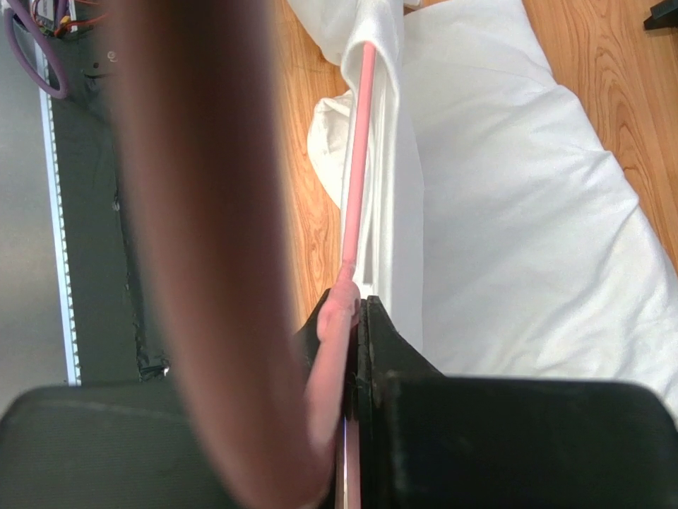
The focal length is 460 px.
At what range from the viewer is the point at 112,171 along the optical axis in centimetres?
43.7

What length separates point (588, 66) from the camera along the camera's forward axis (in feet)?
1.34

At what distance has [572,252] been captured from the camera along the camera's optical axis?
14.21 inches

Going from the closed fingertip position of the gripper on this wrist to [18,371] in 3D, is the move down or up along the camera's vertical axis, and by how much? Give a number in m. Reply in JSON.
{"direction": "down", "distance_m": 0.090}

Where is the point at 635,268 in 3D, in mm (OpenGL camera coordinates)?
(232, -11, -344)

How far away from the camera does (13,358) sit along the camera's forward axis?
16.84 inches

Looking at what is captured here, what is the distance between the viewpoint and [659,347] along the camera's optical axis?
33.9cm

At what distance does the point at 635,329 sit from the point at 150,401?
0.40 metres

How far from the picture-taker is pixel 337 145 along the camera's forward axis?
401mm

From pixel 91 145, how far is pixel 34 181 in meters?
0.07

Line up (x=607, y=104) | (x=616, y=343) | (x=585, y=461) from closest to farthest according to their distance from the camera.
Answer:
(x=585, y=461) < (x=616, y=343) < (x=607, y=104)

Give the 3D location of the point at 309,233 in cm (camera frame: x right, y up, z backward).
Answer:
(-2.6, 1.9, -41.8)

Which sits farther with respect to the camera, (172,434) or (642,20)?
(642,20)

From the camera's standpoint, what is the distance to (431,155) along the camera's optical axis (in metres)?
0.40

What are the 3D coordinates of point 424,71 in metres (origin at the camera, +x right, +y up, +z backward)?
(0.076, 0.163, -0.400)

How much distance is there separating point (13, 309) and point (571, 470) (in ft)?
1.69

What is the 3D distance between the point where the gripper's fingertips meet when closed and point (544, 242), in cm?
27.7

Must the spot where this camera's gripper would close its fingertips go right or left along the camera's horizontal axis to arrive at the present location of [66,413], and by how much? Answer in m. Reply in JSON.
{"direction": "left", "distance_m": 0.025}

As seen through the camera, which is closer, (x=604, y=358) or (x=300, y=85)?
(x=604, y=358)

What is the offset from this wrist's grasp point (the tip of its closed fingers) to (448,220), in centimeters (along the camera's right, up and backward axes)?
(9.1, 4.6, -24.6)

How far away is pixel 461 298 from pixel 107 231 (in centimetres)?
32.9

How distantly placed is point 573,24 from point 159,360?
0.49 meters

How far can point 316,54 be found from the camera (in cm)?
43.6

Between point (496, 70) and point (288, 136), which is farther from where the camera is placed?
point (288, 136)

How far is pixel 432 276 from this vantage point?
0.40 metres

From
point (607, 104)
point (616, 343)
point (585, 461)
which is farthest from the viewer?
point (607, 104)

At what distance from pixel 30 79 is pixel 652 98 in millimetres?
595
